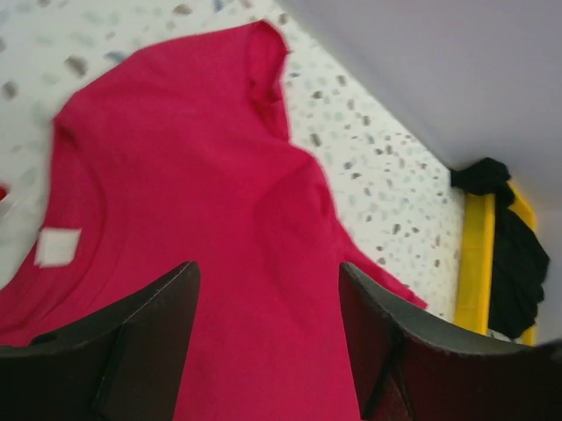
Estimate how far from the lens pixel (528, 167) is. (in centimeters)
71.1 centimeters

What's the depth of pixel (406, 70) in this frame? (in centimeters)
56.5 centimeters

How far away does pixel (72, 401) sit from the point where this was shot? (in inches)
2.4 inches

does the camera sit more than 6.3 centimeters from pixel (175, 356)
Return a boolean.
true

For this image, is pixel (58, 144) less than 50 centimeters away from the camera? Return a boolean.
true

